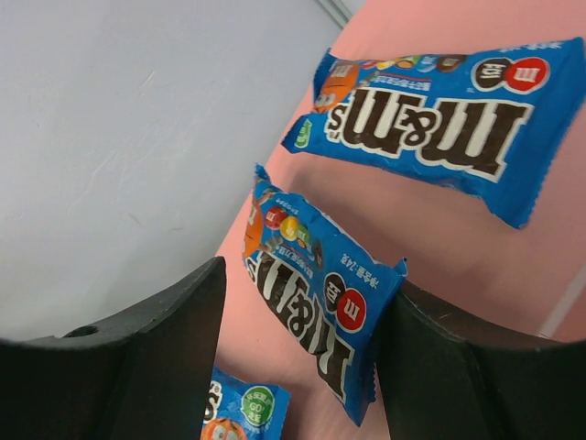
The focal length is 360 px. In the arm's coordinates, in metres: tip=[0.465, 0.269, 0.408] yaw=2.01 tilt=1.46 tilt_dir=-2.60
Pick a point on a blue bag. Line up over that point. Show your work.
Blue bag: pixel (474, 124)
Where the gripper would land: (294, 262)
Offset right in the image ≈ 0.079 m
Offset up in the image ≈ 0.032 m
Image right, in the arm's axes = (cos(yaw), sin(yaw)) = (cos(2.01), sin(2.01)) = (-0.425, 0.905)
Image up, in the arm's axes = (-sin(yaw), cos(yaw)) = (-0.905, -0.425)
Move = offset right · image right + offset up · image up = 0.079 · (-0.425, 0.905) + 0.032 · (-0.905, -0.425) = (-0.063, 0.058) m
Target = tip + move = (0.465, 0.269) + (-0.063, 0.058) = (0.402, 0.327) m
Distance to move = √((-0.063)² + 0.058²) = 0.086 m
Already lined up (within 0.02 m)? 0.086 ≥ 0.02, so no
